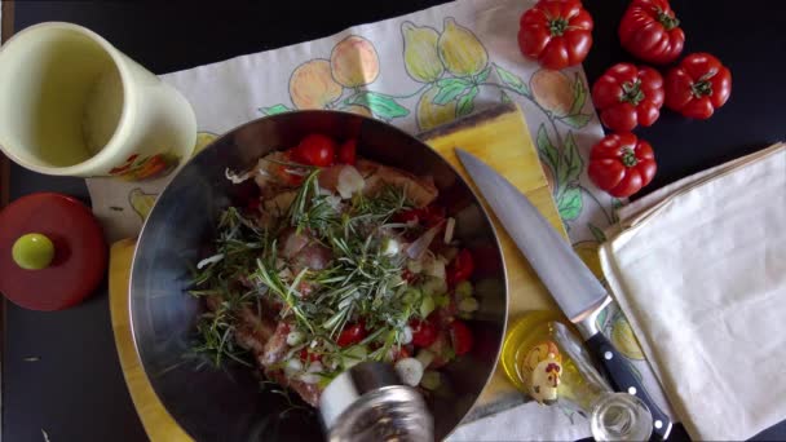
### Camera-to-red ripe tomato located at column 628, row 96 range? Measure in m.
0.683 m.

### Please tell me the depth of the point at column 228, row 220 as seen from the camera. Measure in m.
0.634 m.

### distance from camera to the point at column 304, row 242? Measure in m.
0.619 m.

### what depth is the point at column 49, row 234 at
Measure in m.
0.635 m.

### need distance the point at column 49, row 234 to the red ripe tomato located at column 628, row 96
Measure in m.
0.520 m.

